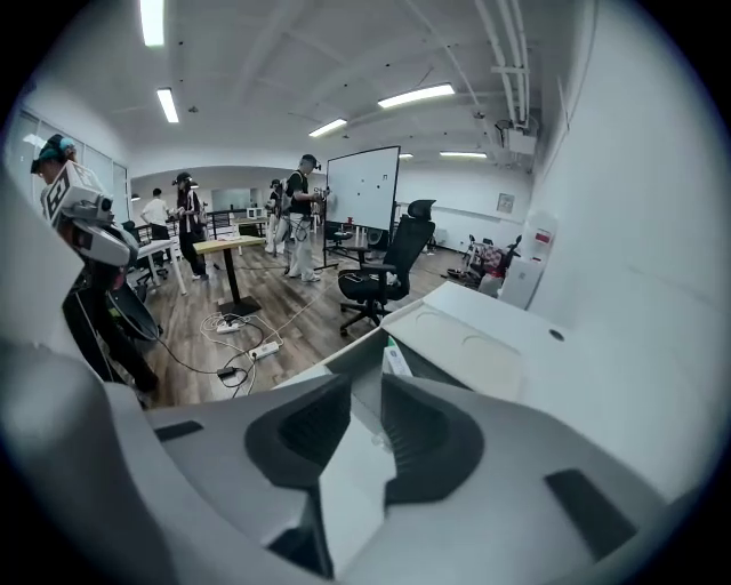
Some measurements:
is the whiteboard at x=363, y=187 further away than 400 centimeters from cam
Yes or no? No
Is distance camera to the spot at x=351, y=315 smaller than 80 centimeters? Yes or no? No
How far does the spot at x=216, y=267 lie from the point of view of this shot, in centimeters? 260.1 centimeters
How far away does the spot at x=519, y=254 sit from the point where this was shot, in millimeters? 1393 millimeters
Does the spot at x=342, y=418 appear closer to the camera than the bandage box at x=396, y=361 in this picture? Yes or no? Yes
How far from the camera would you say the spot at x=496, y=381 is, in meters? 0.195 meters
